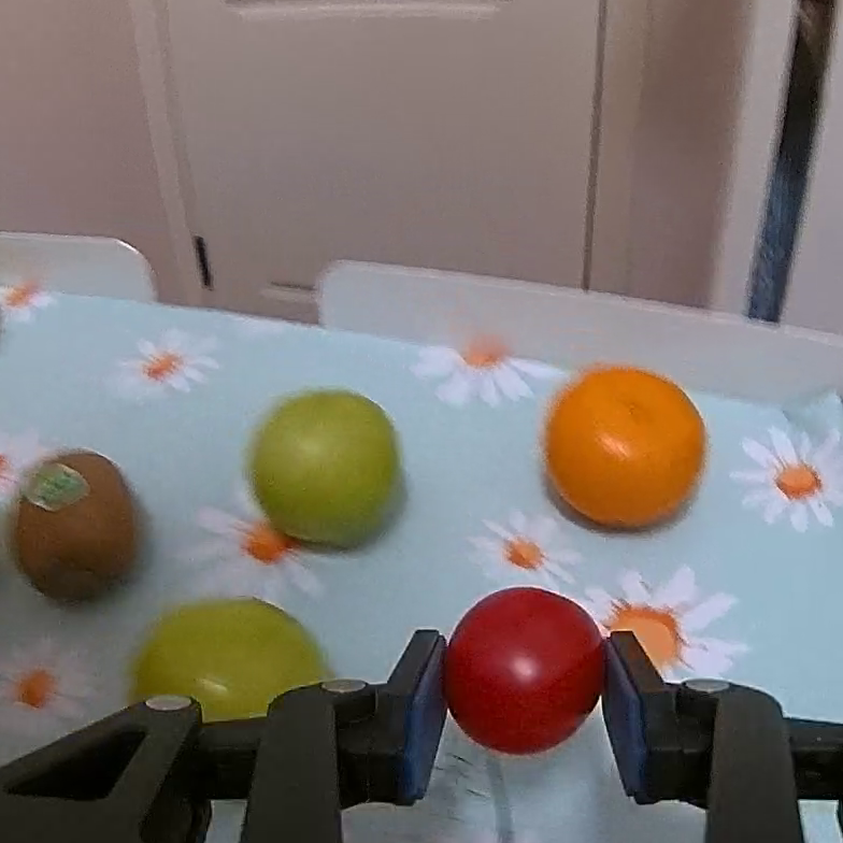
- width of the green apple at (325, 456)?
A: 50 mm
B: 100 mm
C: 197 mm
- A
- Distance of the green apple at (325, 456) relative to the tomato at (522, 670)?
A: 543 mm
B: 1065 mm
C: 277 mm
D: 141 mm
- D
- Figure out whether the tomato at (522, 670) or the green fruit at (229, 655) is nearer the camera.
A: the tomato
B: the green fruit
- A
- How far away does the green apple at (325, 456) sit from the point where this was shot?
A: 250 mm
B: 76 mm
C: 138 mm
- A
